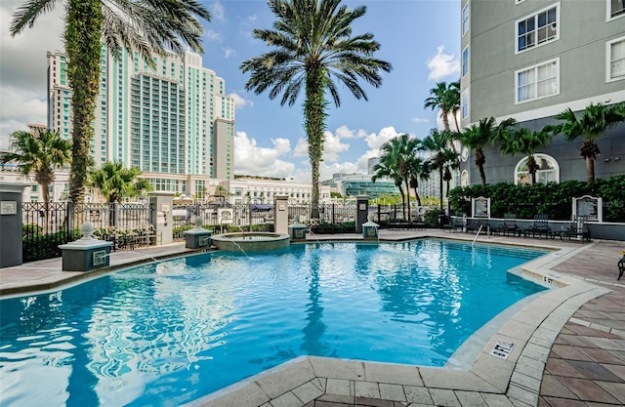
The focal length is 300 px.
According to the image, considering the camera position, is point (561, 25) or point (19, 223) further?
point (561, 25)

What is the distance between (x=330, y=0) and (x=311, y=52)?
2676 millimetres

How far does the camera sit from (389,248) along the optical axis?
1362cm

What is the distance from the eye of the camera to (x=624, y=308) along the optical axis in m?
4.95

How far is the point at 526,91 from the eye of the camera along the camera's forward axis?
18344mm

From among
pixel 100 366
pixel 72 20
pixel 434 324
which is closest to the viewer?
pixel 100 366

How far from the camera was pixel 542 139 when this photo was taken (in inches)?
653

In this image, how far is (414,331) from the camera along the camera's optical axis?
5.00 metres

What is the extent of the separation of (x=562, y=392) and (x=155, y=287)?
770cm

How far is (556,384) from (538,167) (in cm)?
1828

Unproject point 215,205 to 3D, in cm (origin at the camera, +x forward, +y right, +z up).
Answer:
(1561, -508, -10)

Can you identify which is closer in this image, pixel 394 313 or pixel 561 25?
pixel 394 313

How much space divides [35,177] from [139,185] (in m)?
12.0

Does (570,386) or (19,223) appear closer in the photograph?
(570,386)

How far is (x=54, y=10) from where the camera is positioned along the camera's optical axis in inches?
463

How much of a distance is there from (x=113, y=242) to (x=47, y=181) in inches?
544

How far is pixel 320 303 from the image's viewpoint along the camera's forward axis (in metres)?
6.40

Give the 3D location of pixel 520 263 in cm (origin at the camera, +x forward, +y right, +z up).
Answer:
(1045, 726, -209)

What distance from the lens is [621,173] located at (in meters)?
14.5

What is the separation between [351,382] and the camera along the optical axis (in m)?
2.93

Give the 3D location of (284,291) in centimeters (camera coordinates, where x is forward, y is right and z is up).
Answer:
(716, -67, -211)

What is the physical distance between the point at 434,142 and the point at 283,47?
13462 millimetres

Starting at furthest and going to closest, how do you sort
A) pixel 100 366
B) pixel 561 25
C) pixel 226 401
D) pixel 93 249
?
pixel 561 25 > pixel 93 249 > pixel 100 366 > pixel 226 401
